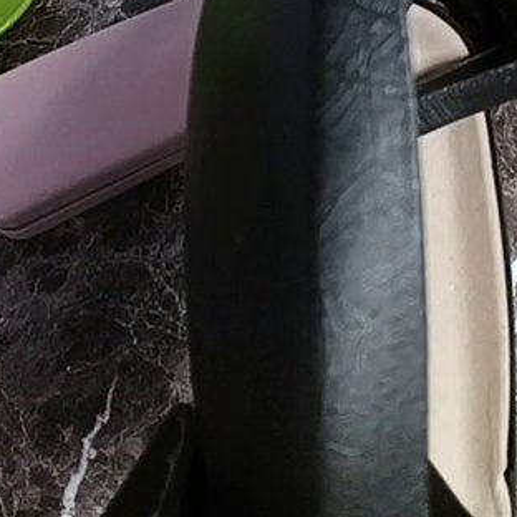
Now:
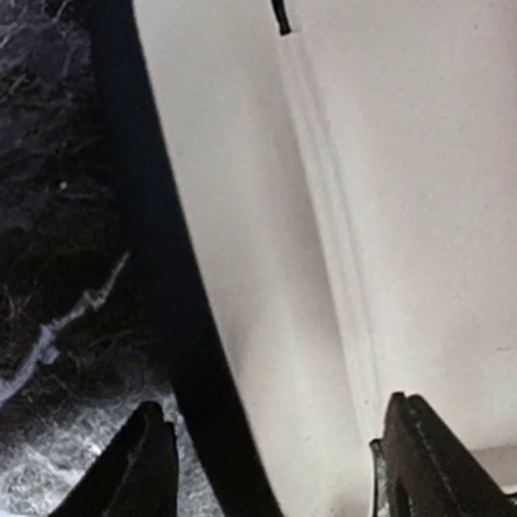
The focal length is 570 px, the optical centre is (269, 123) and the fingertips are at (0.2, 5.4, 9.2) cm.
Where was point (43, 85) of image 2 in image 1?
[42, 325]
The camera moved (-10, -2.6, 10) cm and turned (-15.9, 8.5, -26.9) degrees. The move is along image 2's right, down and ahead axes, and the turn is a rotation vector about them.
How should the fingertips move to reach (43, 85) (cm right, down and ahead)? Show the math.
In image 1: (42, 325)
Lens distortion: too large to triangulate
Estimated depth ~ 11.9 cm
Right of the camera ~ -5.0 cm
Down from the camera ~ -0.8 cm
Offset = (right, down, depth) - fingertips = (-5.0, -0.8, 11.9) - (0.2, 5.4, 9.2) = (-5.2, -6.2, 2.7) cm
Between the fingers? no
